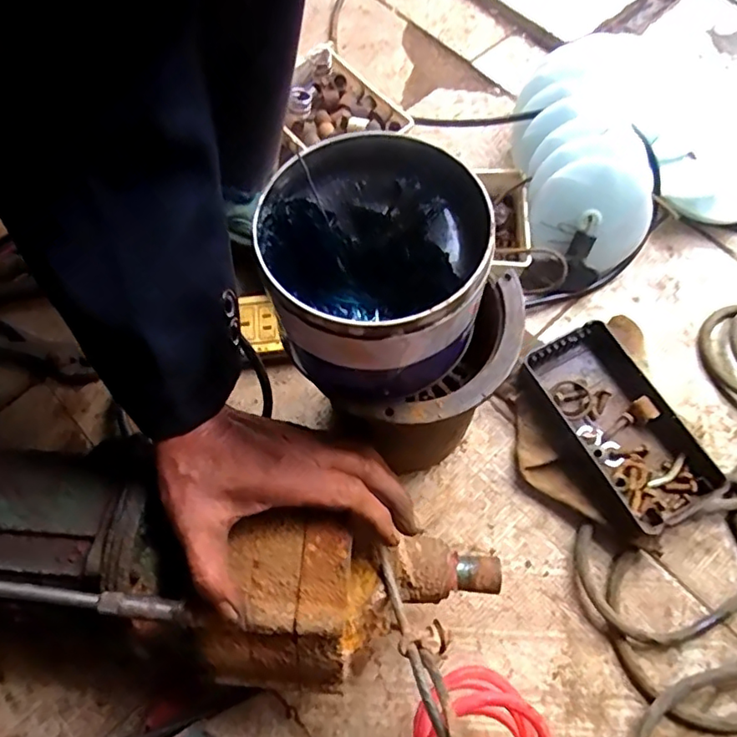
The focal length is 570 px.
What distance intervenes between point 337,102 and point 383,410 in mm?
449

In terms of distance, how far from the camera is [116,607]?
336 mm

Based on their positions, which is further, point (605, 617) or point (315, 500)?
point (605, 617)

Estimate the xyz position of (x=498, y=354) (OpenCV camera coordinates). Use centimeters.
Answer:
(8.1, -0.9, 35.5)

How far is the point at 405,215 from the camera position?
324 mm

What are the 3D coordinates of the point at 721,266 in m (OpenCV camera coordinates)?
(0.368, -0.106, 0.593)

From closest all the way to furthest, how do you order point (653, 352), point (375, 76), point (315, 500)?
1. point (315, 500)
2. point (653, 352)
3. point (375, 76)

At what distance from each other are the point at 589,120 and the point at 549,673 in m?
0.493

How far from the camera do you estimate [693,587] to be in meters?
0.478

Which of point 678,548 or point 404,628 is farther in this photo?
point 678,548

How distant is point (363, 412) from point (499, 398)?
23.2cm

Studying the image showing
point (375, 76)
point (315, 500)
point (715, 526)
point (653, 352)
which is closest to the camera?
point (315, 500)

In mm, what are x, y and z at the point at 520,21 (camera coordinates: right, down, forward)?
(195, -446, 731)

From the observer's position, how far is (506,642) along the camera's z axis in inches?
18.33

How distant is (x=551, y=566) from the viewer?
1.595 feet

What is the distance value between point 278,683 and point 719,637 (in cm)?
35.6

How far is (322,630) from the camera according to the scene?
13.16 inches

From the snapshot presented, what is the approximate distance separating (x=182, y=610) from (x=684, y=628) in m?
0.398

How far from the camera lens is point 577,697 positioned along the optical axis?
451 millimetres

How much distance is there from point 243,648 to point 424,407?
0.618ft

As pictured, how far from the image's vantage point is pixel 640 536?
1.546 feet

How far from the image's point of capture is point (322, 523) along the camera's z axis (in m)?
0.355

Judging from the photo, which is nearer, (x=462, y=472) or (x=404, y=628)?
(x=404, y=628)
